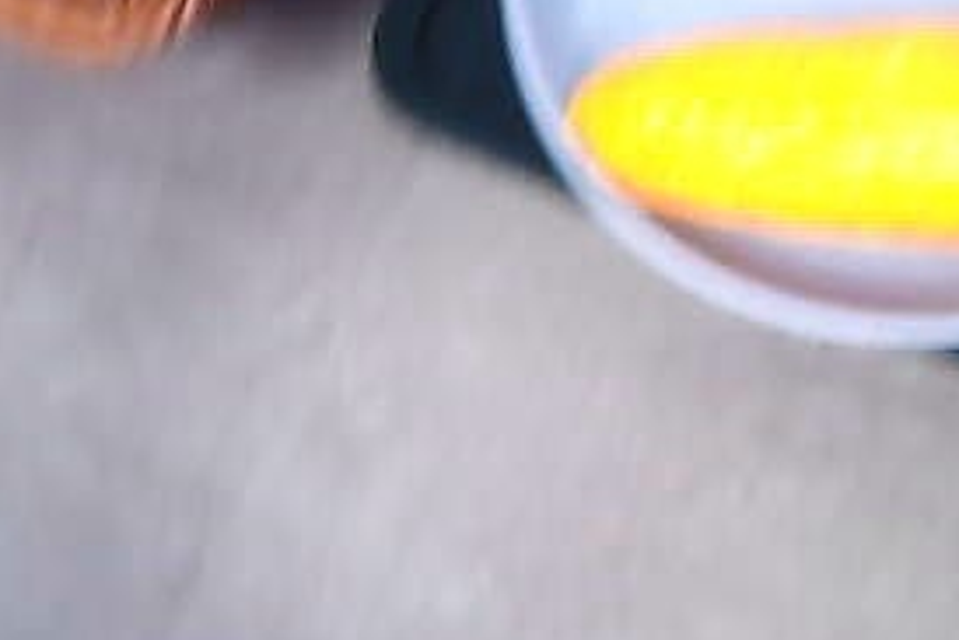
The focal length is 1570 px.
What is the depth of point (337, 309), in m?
0.399
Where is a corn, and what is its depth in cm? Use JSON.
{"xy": [918, 131], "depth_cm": 31.1}
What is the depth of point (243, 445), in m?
0.400
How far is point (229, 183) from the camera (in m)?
0.417
